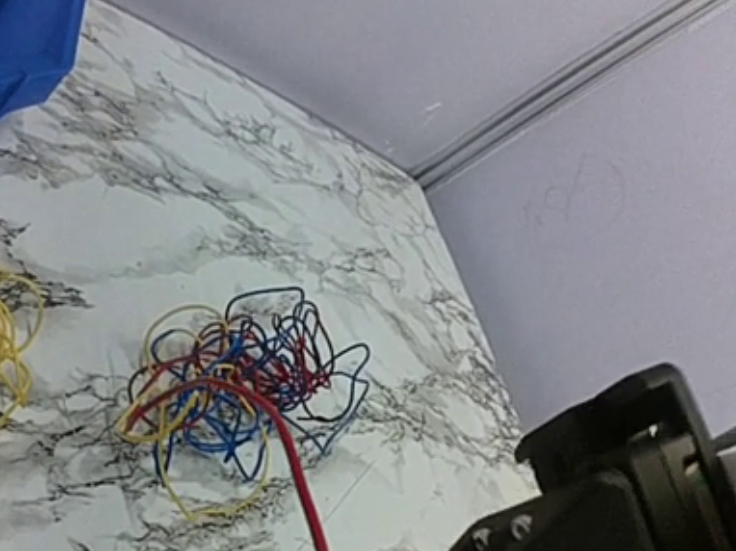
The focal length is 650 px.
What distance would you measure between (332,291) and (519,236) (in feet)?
1.329

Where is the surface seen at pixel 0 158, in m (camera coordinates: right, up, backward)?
(-0.209, 0.071, -0.329)

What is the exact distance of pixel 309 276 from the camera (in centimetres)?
53.4

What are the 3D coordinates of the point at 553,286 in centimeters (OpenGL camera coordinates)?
(24.2, -1.2, -82.5)

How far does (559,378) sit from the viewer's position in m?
0.793

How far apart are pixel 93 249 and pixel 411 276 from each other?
0.407m

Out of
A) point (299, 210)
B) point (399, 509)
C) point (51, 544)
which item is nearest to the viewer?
point (51, 544)

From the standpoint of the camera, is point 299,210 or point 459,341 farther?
point 459,341

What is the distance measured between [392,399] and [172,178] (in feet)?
0.823

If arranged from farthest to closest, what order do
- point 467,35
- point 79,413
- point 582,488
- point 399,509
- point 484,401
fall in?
1. point 467,35
2. point 484,401
3. point 399,509
4. point 79,413
5. point 582,488

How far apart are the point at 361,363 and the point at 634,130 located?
20.73 inches

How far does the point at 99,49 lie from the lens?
0.464 metres

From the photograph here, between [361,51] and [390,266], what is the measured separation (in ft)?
0.817

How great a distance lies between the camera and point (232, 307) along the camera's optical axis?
0.433m

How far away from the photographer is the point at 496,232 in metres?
0.892

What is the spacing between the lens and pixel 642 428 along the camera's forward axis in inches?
5.46

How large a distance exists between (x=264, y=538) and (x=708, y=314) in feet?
1.957

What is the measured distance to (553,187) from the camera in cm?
85.6

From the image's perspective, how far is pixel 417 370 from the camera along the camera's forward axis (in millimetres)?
599

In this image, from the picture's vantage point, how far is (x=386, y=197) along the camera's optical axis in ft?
2.532

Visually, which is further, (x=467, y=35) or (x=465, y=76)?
(x=465, y=76)

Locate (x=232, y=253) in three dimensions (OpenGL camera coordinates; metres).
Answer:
(-0.099, 0.017, -0.466)

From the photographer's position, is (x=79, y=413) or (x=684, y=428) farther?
(x=79, y=413)
